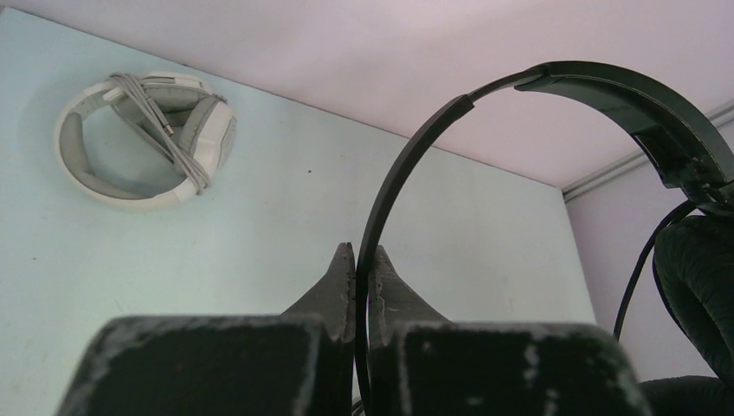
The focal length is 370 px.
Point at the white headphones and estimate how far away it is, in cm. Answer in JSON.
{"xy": [161, 101], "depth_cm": 45.9}
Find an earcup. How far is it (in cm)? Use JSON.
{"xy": [694, 244], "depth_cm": 12.1}
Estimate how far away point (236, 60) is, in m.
0.592
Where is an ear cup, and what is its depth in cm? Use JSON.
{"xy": [694, 394], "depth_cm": 13.4}
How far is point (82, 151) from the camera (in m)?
0.441
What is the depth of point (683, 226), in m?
0.126
